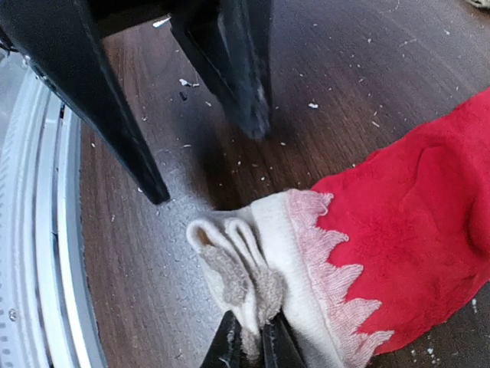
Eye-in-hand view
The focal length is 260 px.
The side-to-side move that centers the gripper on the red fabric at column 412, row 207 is 64 mm right.
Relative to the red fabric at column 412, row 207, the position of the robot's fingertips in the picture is lower.
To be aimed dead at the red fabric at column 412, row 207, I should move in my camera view up.
